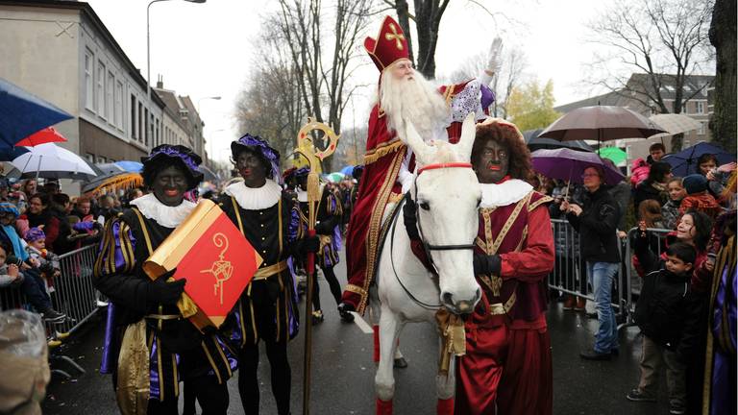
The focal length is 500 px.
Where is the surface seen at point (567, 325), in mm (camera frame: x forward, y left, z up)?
(6578, -2598, -1541)

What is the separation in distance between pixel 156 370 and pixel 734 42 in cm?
966

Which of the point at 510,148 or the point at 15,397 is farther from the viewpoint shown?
the point at 510,148

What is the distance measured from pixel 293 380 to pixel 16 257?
2924 mm

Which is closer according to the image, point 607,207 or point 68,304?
point 607,207

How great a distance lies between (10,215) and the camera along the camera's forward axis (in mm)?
5238

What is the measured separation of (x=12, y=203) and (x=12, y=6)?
16.6 m

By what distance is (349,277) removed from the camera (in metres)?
3.84

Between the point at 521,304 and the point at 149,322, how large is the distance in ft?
6.79

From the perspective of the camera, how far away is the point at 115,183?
10258 mm

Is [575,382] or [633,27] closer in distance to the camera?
[575,382]

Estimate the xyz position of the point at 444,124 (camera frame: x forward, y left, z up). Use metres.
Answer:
(3.64, -0.55, 0.60)

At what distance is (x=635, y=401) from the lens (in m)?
4.23

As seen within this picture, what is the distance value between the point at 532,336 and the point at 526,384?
26 cm

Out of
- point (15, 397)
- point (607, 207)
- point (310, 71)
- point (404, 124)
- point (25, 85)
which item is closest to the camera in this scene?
point (15, 397)

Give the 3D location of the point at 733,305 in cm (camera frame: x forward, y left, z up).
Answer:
(211, -153, -41)

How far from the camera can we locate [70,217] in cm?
806

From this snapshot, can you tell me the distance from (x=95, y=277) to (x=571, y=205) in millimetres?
4482

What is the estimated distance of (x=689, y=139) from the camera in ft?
193

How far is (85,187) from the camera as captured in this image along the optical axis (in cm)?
1005

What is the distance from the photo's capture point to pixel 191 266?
9.00ft

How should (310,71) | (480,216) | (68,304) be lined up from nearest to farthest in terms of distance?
(480,216)
(68,304)
(310,71)

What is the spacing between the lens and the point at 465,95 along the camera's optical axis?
3.53 m
